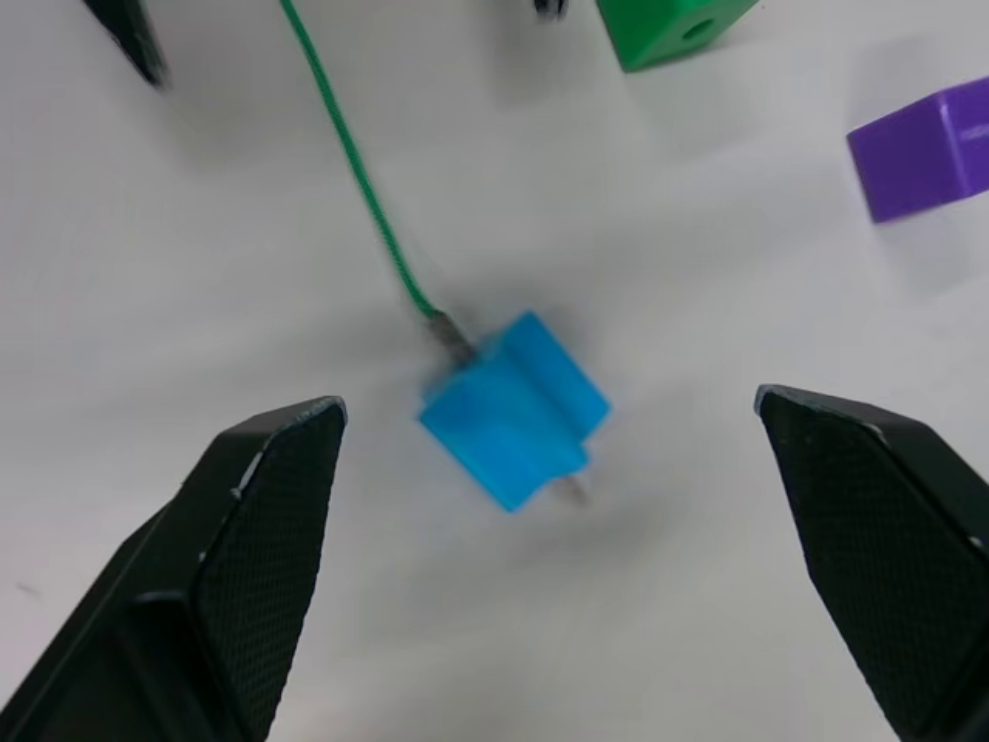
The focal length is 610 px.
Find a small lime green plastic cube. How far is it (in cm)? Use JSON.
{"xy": [651, 31], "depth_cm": 14.8}
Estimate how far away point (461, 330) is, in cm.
14.1
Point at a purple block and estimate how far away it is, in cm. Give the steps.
Position in the image: (921, 158)
Edges: (916, 104), (946, 203)
Span in the image = sqrt((946 - 916)^2 + (203 - 104)^2) = 103 px
Actual span ≈ 2.9 cm
Depth = focal length * actual span / span in the image = 610 * 2.9 / 103 = 17.2 cm
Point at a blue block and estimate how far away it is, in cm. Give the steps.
Position in the image: (516, 413)
Edges: (463, 466), (578, 367)
Span in the image = sqrt((578 - 463)^2 + (466 - 367)^2) = 152 px
Actual span ≈ 3.6 cm
Depth = focal length * actual span / span in the image = 610 * 3.6 / 152 = 14.4 cm
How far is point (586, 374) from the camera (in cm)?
14.9
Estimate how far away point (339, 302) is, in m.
0.13
